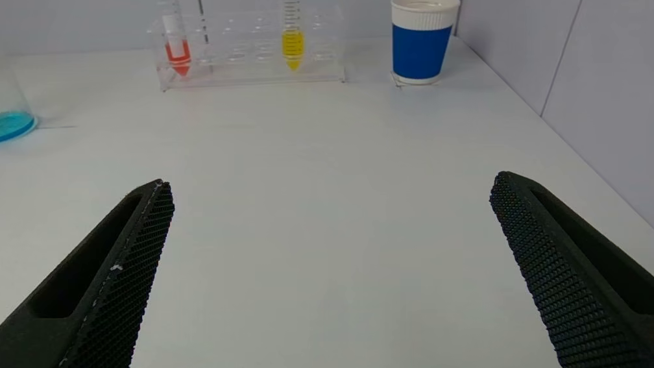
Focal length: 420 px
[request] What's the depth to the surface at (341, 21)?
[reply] Close to 0.552 m.
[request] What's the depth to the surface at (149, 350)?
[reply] Close to 0.237 m.
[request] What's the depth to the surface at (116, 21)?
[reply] Close to 0.649 m.
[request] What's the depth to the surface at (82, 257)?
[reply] Close to 0.087 m.
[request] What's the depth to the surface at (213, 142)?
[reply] Close to 0.429 m.
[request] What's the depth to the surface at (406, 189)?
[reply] Close to 0.364 m.
